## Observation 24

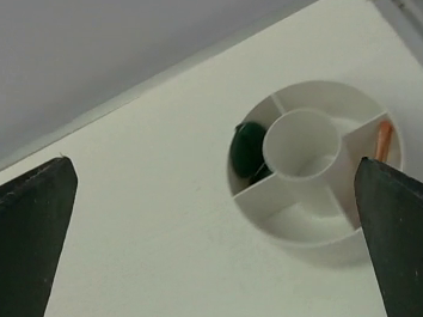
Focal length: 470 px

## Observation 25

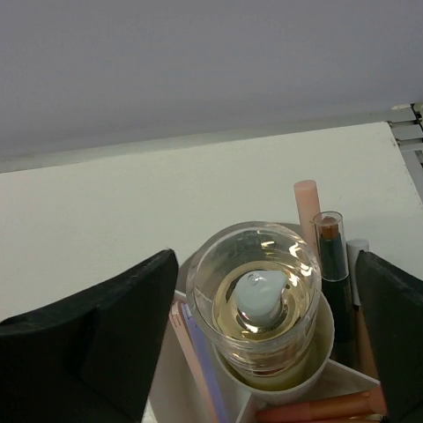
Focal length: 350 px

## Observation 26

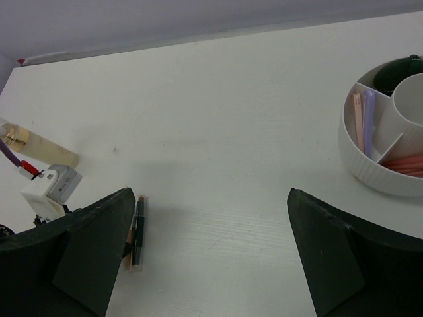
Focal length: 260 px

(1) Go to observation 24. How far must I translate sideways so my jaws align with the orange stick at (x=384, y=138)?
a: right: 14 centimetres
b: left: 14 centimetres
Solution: a: right: 14 centimetres
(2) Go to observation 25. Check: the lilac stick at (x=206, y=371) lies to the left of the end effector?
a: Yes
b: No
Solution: a: Yes
